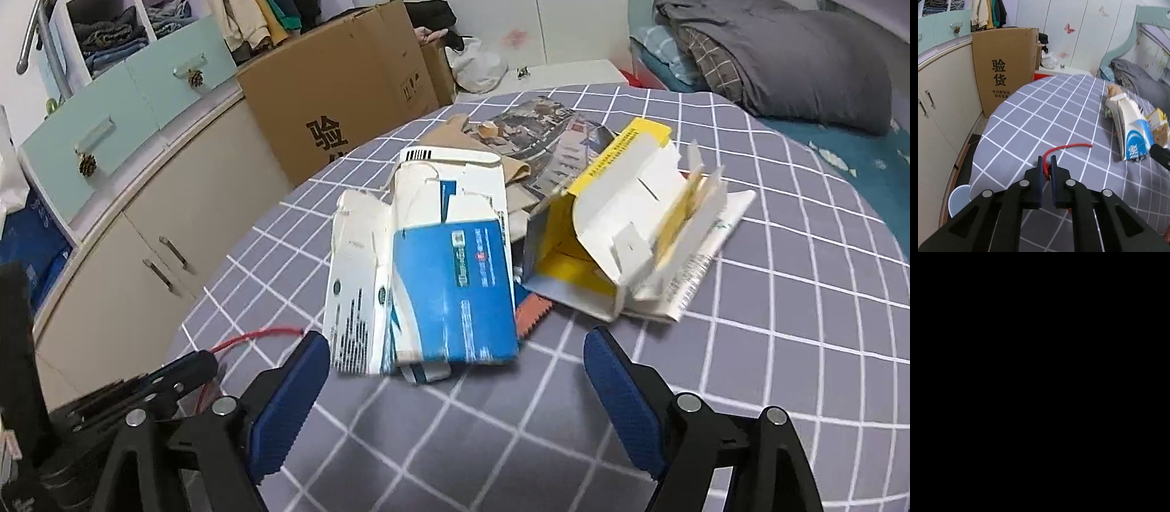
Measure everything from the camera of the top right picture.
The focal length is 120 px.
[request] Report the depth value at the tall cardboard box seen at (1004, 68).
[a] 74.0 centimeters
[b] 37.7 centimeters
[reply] [a]
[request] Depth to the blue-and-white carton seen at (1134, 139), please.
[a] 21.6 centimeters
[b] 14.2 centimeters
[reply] [b]
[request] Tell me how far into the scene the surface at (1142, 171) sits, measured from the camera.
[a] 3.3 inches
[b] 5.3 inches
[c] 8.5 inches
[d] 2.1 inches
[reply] [b]
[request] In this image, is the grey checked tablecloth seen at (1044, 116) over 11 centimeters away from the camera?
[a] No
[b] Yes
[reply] [b]
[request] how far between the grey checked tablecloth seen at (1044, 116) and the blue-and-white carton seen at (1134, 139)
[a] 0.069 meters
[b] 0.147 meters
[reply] [b]
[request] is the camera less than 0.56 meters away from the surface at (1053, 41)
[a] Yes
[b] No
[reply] [b]
